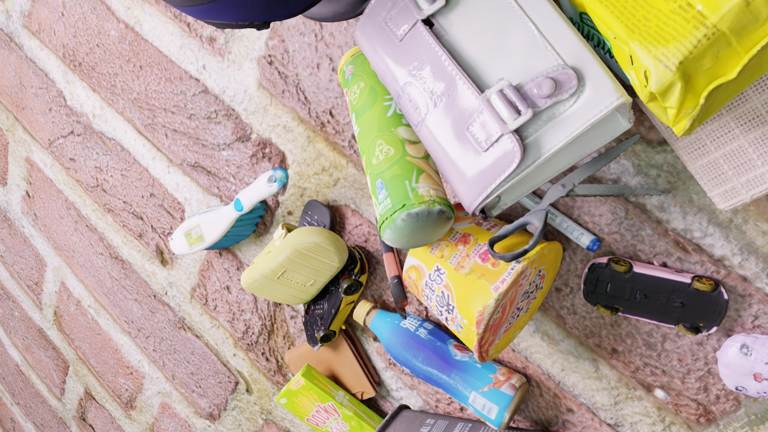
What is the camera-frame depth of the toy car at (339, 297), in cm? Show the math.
Edge pixels: (367, 258), (307, 340)
True size across the line of sight ≈ 13.3 cm
Size in the image = sqrt((367 - 307)^2 + (340 - 258)^2) = 102 px
Focal length ≈ 550 px
Distance from the camera = focal length * true size / size in the image = 550 * 13.3 / 102 = 71.7 cm
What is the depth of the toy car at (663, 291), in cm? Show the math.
Edge pixels: (582, 278), (727, 310)
True size across the line of sight ≈ 13.8 cm
Size in the image = sqrt((727 - 582)^2 + (310 - 278)^2) = 148 px
Distance from the camera = focal length * true size / size in the image = 550 * 13.8 / 148 = 51.3 cm
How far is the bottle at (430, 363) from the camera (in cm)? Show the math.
Edge pixels: (353, 310), (518, 408)
True size across the line of sight ≈ 22.4 cm
Size in the image = sqrt((518 - 353)^2 + (408 - 310)^2) = 192 px
Distance from the camera = focal length * true size / size in the image = 550 * 22.4 / 192 = 64.2 cm
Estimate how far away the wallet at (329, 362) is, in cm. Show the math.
Edge pixels: (340, 330), (371, 397)
True size across the line of sight ≈ 10.3 cm
Size in the image = sqrt((371 - 340)^2 + (397 - 330)^2) = 74 px
Distance from the camera = focal length * true size / size in the image = 550 * 10.3 / 74 = 76.6 cm
